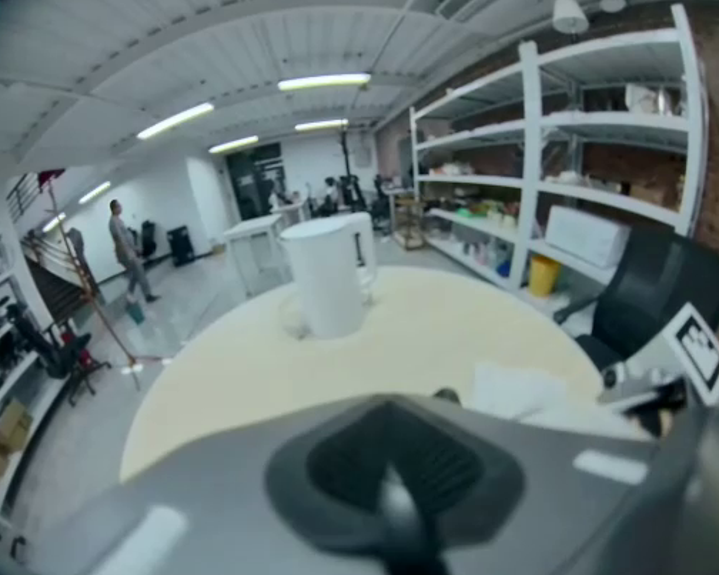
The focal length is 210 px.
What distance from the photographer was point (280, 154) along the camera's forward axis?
4.542 meters

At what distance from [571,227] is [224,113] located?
4790mm

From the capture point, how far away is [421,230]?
2809 mm

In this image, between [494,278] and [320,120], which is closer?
[494,278]

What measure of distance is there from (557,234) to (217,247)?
5218 millimetres

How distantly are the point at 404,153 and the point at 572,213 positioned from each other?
2.948 meters

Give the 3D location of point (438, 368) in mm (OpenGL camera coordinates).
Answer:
(142, -150, -359)

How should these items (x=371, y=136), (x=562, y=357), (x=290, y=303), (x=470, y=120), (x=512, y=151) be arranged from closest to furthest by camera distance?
(x=562, y=357), (x=290, y=303), (x=512, y=151), (x=470, y=120), (x=371, y=136)

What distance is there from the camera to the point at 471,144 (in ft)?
6.289

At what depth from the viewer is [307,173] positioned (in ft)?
15.539

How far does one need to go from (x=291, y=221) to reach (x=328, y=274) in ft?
12.910

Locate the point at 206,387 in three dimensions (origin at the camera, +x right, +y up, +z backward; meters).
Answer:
(-0.333, -0.211, -0.393)

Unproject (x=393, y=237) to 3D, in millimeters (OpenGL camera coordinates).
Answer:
(526, 801, -3334)

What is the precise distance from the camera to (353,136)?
4699 millimetres

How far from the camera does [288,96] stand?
2.856 m

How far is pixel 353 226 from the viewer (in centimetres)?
45.3

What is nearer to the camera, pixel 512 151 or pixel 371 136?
pixel 512 151

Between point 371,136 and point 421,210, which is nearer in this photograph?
point 421,210

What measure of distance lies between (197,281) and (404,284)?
3.603 m

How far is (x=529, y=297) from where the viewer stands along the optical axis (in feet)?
4.193

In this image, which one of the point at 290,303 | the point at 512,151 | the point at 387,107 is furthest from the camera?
the point at 387,107

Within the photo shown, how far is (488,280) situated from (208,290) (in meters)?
3.402

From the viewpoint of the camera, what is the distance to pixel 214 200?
418.8cm
